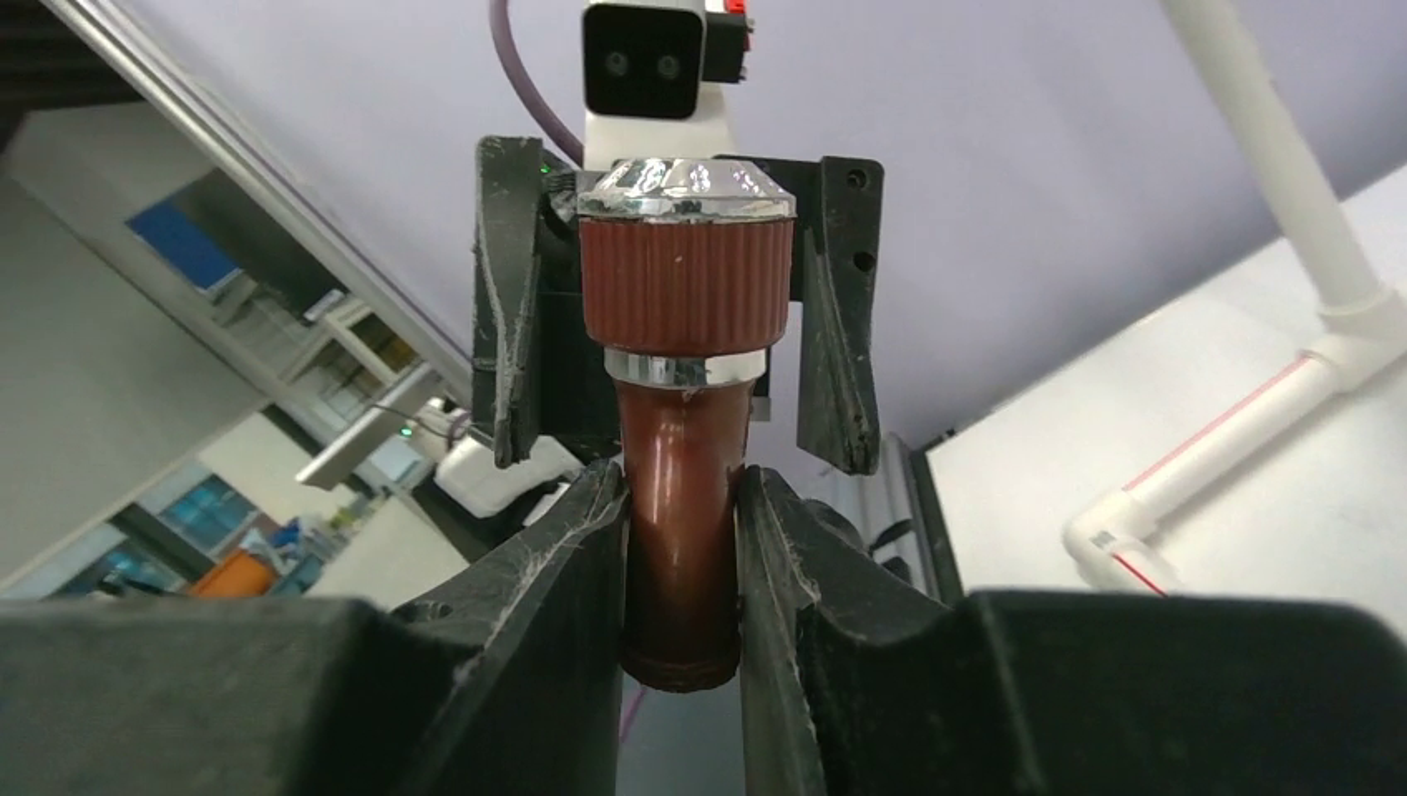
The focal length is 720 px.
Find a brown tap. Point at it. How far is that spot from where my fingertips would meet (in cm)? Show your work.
Where the fingertips would meet: pixel (686, 482), depth ≈ 14.9 cm
Brown tap: pixel (686, 219), depth ≈ 10.9 cm
Forward = object depth − fingertip depth = 10.9 − 14.9 = -4.0 cm
Right of the fingertips ≈ 0.1 cm
Down from the fingertips ≈ -4.5 cm
Straight-line distance = √(forward² + right² + down²) = √((-4.0)² + 0.1² + (-4.5)²) = 6.0 cm
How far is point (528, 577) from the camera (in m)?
0.086
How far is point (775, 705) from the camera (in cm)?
8.5
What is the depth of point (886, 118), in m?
0.595
